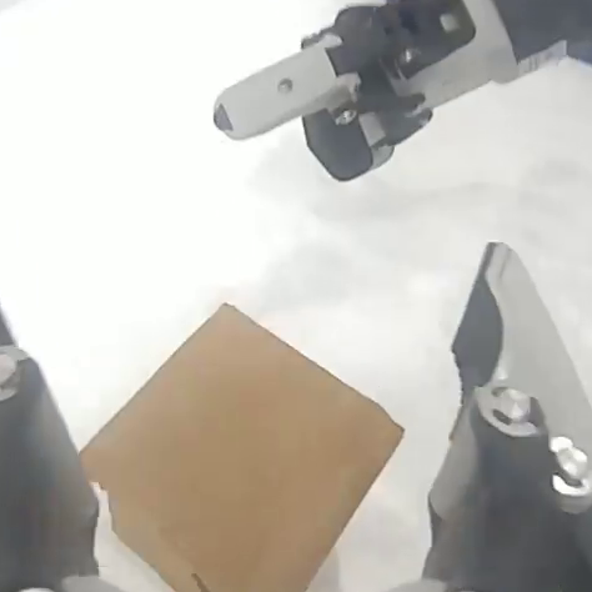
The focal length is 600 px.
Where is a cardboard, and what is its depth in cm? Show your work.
Pixel: (242, 460)
Edge pixels: (129, 403), (335, 542)
Size in the image = √((335 - 129)² + (542 - 403)²) = 249 px
Physical size ≈ 8.3 cm
Distance = focal length × physical size / size in the image = 600 × 8.3 / 249 = 20.0 cm
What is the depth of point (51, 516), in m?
0.074
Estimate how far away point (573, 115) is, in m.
0.433
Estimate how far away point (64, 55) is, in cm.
48.8
